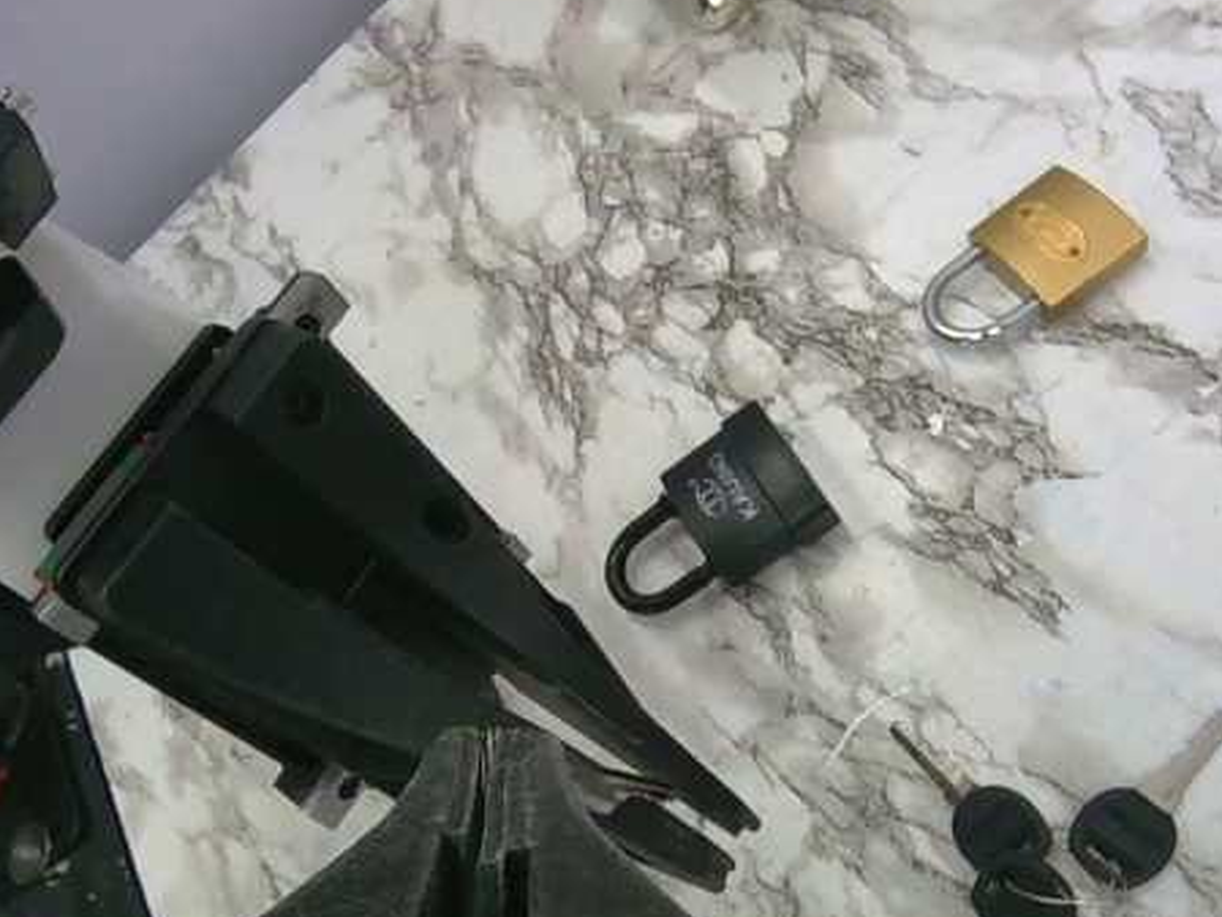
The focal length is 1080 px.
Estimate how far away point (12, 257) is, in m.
0.145
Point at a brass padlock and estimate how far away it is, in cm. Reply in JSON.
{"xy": [1057, 240], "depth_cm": 37.8}
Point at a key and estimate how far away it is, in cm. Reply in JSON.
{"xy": [1122, 834], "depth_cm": 31.6}
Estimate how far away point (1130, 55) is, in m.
0.405
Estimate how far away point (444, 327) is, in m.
0.528
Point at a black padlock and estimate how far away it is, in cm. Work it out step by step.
Location: (741, 493)
Edges: (610, 592), (797, 461)
Apparent size = √((797 − 610)² + (592 − 461)²) = 228 px
Physical size ≈ 8.7 cm
Distance from the camera = focal length × physical size ÷ apparent size = 1080 × 8.7 ÷ 228 = 41.2 cm
